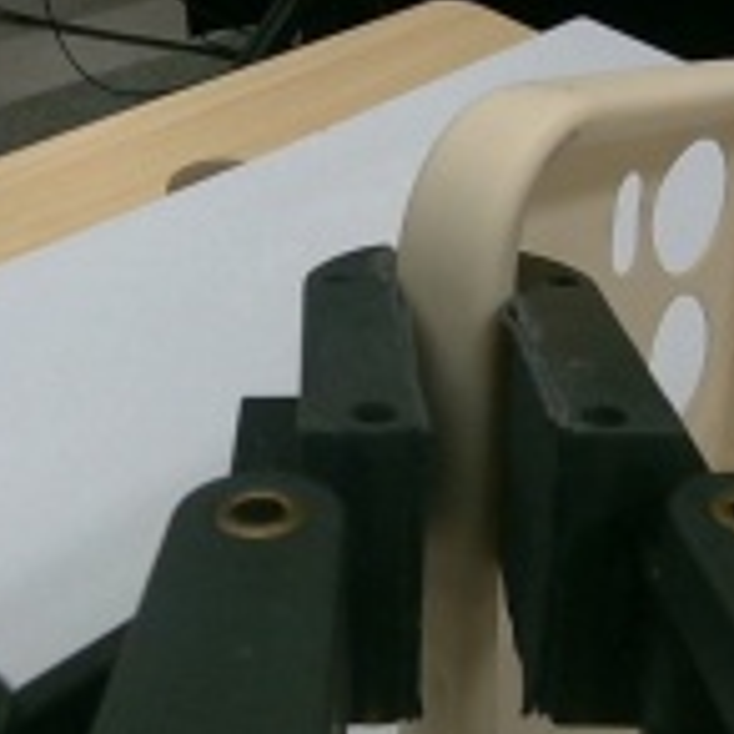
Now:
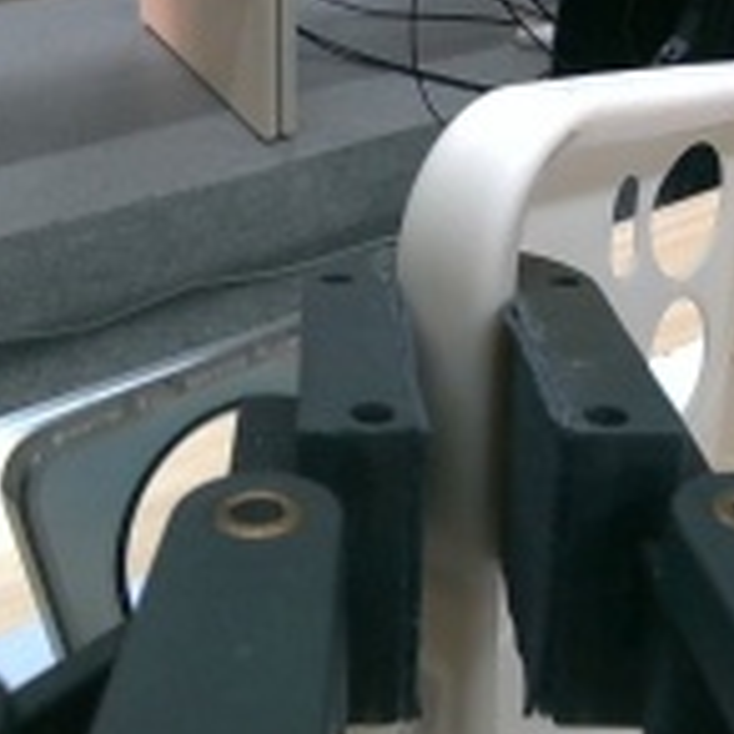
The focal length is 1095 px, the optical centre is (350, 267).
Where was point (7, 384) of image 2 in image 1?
out of view
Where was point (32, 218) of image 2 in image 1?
out of view
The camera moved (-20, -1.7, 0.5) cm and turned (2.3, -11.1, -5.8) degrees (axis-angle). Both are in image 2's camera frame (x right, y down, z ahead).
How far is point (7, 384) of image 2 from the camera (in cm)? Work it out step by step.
Match in image 1: out of view, so can't triangulate
Estimated depth ≈ 138.8 cm
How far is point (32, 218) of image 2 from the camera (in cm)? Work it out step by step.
Match in image 1: out of view, so can't triangulate
Estimated depth ≈ 167.5 cm
